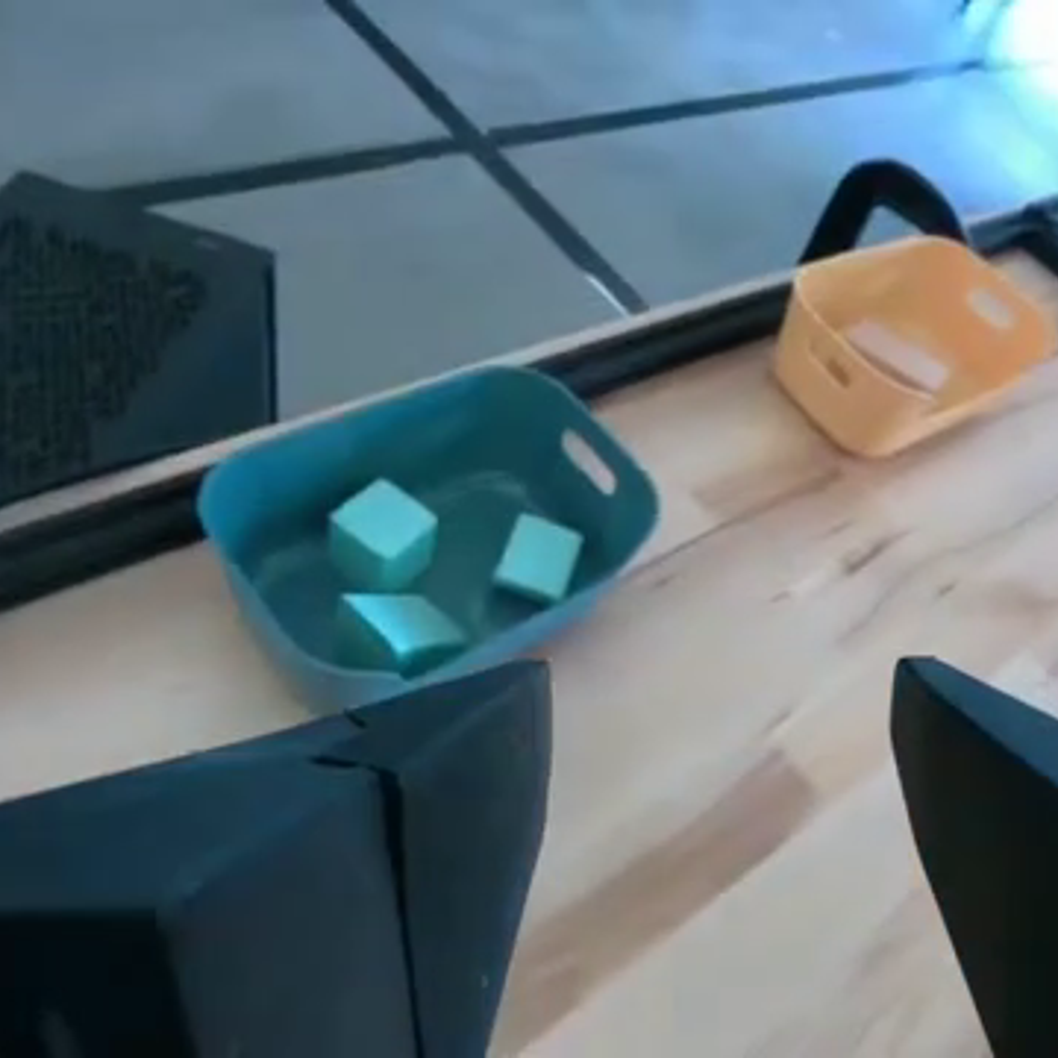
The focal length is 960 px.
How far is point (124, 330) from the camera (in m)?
0.800
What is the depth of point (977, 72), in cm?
324.2
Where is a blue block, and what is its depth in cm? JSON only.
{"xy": [380, 530], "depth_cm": 36.5}
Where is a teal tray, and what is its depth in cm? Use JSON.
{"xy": [486, 442], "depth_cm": 41.7}
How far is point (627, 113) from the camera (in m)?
2.424
